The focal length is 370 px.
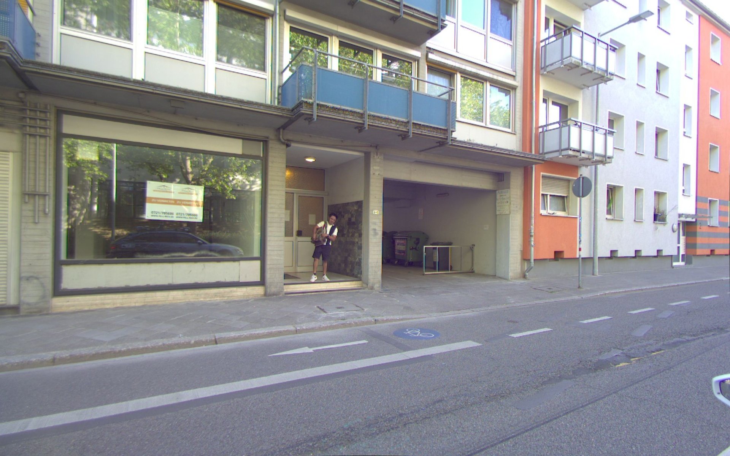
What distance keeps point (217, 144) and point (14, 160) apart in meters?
3.18

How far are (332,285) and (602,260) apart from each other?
38.8 ft

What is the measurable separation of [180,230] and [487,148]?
650 inches

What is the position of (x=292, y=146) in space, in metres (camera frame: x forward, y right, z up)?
(9.05, -1.83, 1.95)

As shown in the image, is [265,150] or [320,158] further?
[320,158]

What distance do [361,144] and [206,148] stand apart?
11.9 ft

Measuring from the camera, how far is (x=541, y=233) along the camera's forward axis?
41.7 feet

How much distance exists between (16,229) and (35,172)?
944 mm

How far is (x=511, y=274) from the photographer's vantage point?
12181 mm

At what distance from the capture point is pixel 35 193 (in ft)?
20.3

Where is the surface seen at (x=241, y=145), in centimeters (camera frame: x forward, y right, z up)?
(793, -269, 174)

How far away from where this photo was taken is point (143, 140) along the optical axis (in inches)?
278

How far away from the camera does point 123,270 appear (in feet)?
22.8

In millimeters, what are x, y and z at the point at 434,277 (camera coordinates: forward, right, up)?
(11153, 1972, -1328)

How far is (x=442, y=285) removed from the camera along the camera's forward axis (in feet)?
32.7

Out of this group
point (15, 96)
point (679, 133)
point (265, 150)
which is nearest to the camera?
point (15, 96)

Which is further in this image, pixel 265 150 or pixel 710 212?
pixel 710 212

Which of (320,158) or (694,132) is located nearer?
(320,158)

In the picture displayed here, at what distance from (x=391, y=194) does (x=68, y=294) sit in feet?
38.3

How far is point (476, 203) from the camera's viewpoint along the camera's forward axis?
44.1 feet

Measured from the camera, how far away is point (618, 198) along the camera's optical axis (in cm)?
1529

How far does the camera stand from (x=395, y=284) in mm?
9932

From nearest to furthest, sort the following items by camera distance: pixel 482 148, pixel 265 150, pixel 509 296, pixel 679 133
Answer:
pixel 265 150, pixel 509 296, pixel 482 148, pixel 679 133
